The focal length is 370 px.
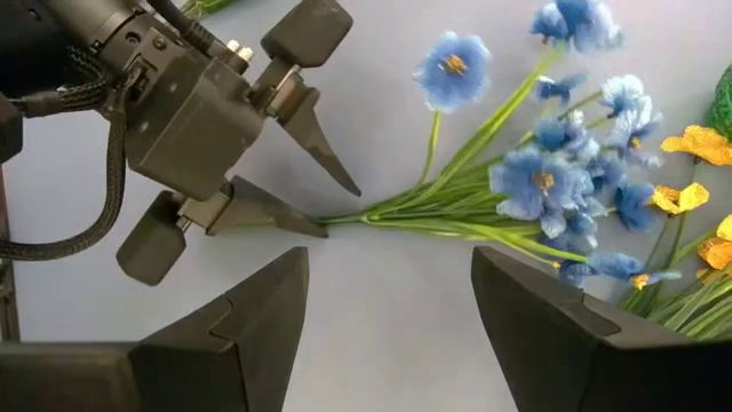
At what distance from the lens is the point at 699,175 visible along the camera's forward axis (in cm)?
21.7

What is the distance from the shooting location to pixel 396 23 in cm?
30.0

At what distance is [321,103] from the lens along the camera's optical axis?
0.979 feet

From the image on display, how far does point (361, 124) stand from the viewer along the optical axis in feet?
0.930

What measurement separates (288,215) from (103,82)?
118 millimetres

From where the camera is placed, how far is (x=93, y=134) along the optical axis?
14.06 inches

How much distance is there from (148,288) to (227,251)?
76 mm

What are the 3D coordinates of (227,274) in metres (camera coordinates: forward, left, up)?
(0.281, 0.105, -0.053)

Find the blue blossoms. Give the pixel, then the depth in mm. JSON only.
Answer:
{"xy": [572, 172], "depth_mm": 193}

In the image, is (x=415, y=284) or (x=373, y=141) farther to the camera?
(x=373, y=141)

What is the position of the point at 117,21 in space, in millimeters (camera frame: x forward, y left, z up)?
(161, 109, 80)

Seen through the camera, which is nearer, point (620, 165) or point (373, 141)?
point (620, 165)

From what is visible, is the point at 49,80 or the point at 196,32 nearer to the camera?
the point at 49,80

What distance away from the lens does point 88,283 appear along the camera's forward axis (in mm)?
314

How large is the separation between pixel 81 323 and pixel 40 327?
46 millimetres

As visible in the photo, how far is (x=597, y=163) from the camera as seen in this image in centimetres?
20.5

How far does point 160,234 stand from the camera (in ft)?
0.656

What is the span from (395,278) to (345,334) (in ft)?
0.162
